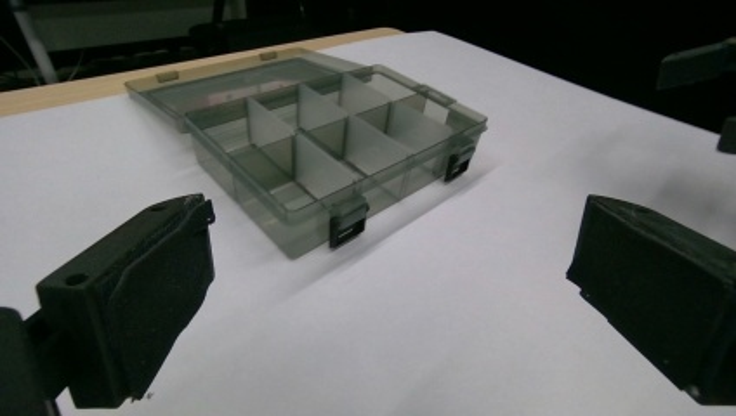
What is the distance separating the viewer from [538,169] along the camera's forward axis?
336mm

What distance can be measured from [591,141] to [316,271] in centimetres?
33.2

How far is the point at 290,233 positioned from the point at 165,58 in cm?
189.3

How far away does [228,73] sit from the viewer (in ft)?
1.290

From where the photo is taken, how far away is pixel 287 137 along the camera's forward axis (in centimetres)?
25.1

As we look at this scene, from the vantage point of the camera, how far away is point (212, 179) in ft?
0.895

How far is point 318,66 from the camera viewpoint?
420mm

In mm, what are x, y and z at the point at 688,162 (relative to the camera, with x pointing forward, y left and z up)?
(383, -328, 48)

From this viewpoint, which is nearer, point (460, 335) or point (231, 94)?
point (460, 335)

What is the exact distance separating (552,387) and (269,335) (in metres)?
0.142

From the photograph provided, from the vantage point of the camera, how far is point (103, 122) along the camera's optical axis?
12.19 inches

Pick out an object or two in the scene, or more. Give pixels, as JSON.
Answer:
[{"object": "box", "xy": [330, 148]}]

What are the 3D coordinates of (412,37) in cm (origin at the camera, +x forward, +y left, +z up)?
(59.0, -6.9, 26.9)

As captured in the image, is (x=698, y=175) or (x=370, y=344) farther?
(x=698, y=175)

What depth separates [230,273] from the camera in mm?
212

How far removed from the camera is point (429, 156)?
0.267m

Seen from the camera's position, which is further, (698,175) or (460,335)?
(698,175)

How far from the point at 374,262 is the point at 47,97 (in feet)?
1.192
